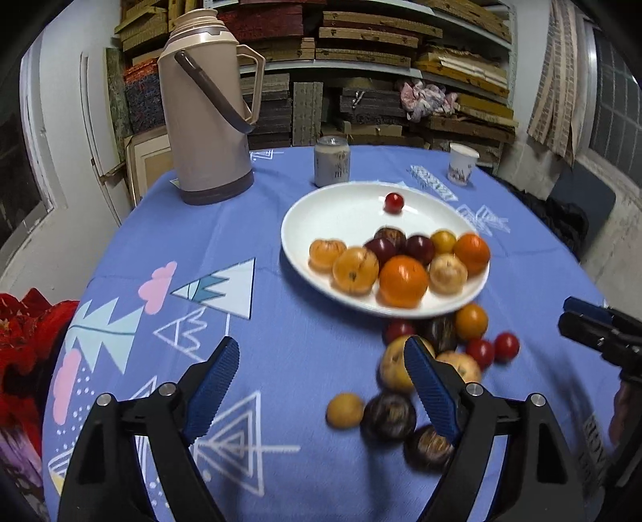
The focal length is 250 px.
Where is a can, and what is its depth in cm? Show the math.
Pixel: (332, 160)
Edge pixels: (313, 161), (350, 161)
Size in the image = 350 - 313 = 37 px
Real size ≈ 6.3 cm
Depth = focal length × real size / size in the image = 250 × 6.3 / 37 = 42.6 cm
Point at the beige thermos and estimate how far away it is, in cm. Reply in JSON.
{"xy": [208, 120], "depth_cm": 31.2}
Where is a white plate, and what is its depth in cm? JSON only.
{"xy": [341, 217], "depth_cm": 34.9}
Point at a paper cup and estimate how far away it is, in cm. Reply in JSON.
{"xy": [463, 162], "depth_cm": 44.5}
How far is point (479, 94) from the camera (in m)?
1.02
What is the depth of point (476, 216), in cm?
38.5
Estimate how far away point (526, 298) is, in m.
0.25
